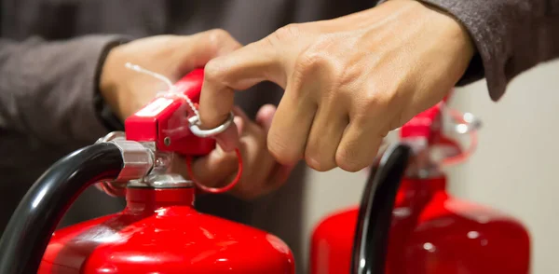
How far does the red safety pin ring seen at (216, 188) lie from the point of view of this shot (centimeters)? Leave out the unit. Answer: 61.9
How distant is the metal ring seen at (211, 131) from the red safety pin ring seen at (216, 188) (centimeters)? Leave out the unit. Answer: 7.2
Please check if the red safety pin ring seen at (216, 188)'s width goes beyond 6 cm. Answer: no
